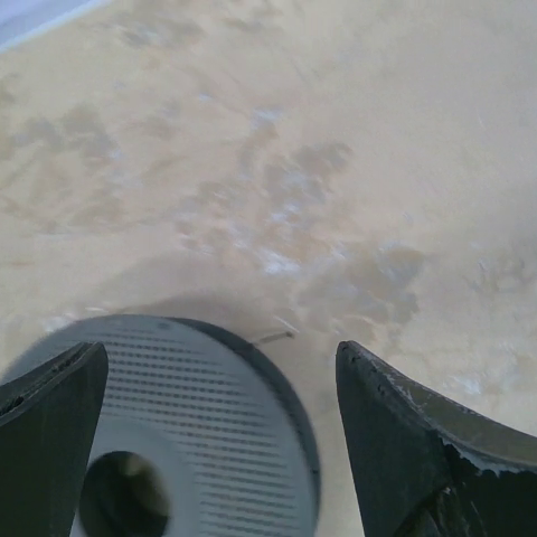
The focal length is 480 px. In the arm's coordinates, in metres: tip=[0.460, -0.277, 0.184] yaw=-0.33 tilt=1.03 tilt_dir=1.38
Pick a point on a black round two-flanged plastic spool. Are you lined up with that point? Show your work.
Black round two-flanged plastic spool: at (203, 420)
Spot straight below the gripper: (287, 358)
Gap right in the image ≈ -0.035 m
Gap up in the image ≈ -0.032 m
Image right, in the arm's axes = (cos(yaw), sin(yaw)) = (cos(-0.33), sin(-0.33)) = (0.946, -0.324)
Image up, in the arm's axes = (-sin(yaw), cos(yaw)) = (0.324, 0.946)
Move = gap right · image right + gap up · image up = -0.035 · (0.946, -0.324) + (-0.032) · (0.324, 0.946) = (-0.043, -0.019) m
Goal = tip + move = (0.460, -0.277) + (-0.043, -0.019) = (0.417, -0.296) m
Length of the move = √((-0.043)² + (-0.019)²) = 0.047 m
Lined up (within 0.02 m)? 0.047 ≥ 0.02, so no
